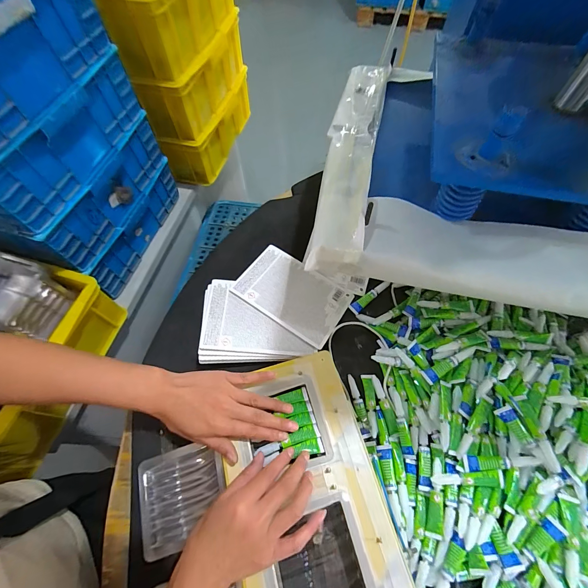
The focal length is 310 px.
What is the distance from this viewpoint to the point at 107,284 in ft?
2.22

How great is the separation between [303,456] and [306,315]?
0.637ft

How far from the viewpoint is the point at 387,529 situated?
1.095 feet

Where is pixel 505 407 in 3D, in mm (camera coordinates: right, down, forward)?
(257, 138, 371)

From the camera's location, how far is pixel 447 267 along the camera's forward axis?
34.0 centimetres

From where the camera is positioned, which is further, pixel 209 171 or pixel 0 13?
pixel 209 171

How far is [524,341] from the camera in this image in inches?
16.41

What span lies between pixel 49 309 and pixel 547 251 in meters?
0.75

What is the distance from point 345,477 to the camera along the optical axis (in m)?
0.36

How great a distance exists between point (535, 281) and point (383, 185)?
0.22 m

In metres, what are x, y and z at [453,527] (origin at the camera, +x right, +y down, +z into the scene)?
(0.179, 0.263, 0.344)

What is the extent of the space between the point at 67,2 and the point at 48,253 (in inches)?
15.32

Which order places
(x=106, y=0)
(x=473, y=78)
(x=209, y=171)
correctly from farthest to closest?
1. (x=209, y=171)
2. (x=106, y=0)
3. (x=473, y=78)

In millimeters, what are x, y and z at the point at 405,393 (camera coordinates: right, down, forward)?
(154, 138, 423)

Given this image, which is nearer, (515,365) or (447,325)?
(515,365)

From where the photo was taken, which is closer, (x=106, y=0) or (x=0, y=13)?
(x=0, y=13)

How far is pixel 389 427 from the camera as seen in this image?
0.40 meters

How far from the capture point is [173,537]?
0.35m

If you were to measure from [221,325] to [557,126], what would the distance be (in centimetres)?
47.7

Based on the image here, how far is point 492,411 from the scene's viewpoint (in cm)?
37.8

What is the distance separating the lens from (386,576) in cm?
31.5

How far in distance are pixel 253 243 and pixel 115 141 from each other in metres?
0.35

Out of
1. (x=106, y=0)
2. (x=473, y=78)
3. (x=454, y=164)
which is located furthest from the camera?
(x=106, y=0)
